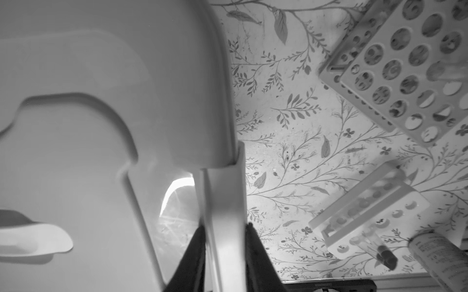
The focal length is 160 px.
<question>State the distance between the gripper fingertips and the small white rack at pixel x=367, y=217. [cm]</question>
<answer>~25 cm.</answer>
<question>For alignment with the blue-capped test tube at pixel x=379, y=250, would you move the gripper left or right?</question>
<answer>Right.</answer>
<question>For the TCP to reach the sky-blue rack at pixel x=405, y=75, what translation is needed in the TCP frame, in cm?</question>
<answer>Right by 17 cm, up by 7 cm, forward by 10 cm.</answer>
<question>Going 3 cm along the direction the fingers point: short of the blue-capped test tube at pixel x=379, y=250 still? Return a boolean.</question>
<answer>True</answer>
